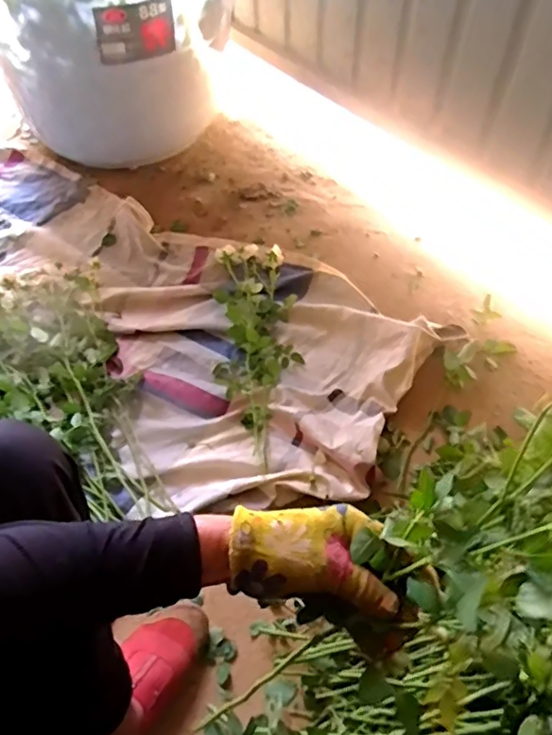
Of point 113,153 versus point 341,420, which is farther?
point 113,153

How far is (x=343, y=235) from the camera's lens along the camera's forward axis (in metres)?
1.189

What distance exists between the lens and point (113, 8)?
38.64 inches

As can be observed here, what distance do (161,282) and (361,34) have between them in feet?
2.194

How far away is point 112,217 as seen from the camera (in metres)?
1.183

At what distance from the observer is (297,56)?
56.08 inches

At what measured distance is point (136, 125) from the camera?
1.187 meters

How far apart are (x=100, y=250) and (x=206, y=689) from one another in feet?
2.656

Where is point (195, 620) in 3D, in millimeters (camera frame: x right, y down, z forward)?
(-103, 321, 724)

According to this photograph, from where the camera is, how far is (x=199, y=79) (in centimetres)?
122.1

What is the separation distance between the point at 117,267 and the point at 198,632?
68.7 cm

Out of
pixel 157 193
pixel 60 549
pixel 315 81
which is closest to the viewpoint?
pixel 60 549

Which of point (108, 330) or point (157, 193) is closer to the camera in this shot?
point (108, 330)

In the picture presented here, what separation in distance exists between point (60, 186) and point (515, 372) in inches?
39.88

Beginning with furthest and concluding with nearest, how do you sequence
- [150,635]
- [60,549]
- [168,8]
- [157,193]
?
1. [157,193]
2. [168,8]
3. [150,635]
4. [60,549]

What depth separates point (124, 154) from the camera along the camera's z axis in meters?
1.251

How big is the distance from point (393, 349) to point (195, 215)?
54.2cm

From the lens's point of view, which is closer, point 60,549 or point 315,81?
point 60,549

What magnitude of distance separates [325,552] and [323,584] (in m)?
0.022

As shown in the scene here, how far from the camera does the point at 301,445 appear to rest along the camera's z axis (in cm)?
91.2

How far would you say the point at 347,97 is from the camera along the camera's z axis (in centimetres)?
134.1

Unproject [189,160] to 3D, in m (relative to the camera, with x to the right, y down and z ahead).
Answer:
(-0.199, -0.478, 1.324)

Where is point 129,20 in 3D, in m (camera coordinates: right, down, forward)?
(-0.257, -0.606, 1.003)
